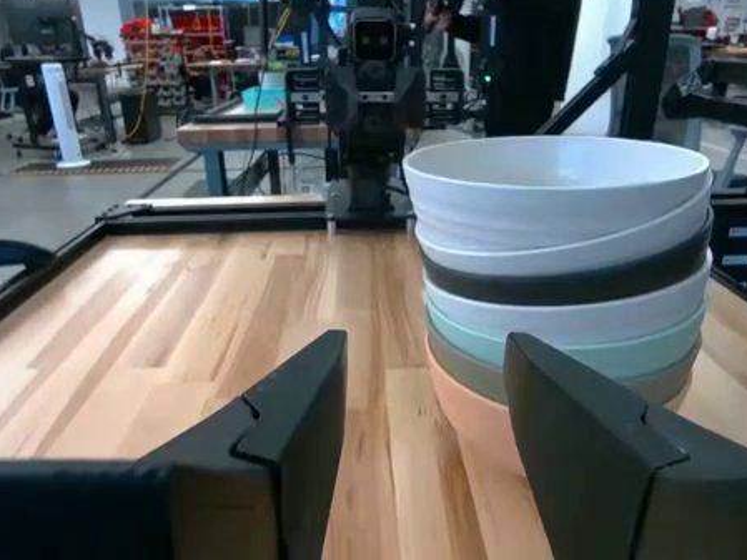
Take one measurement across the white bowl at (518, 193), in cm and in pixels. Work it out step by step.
Actual size ≈ 12.9 cm
Opposite edges: (413, 200), (704, 181)
Size in pixels = sqrt((704 - 413)^2 + (200 - 181)^2) = 292 px
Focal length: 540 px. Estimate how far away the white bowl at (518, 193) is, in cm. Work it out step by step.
Depth = focal length * actual size / size in pixels = 540 * 12.9 / 292 = 23.9 cm
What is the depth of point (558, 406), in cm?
8.1
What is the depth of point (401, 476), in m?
0.328
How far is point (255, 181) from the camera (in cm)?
209.7
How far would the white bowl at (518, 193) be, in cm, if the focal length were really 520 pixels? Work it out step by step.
Depth = focal length * actual size / size in pixels = 520 * 12.9 / 292 = 23.0 cm
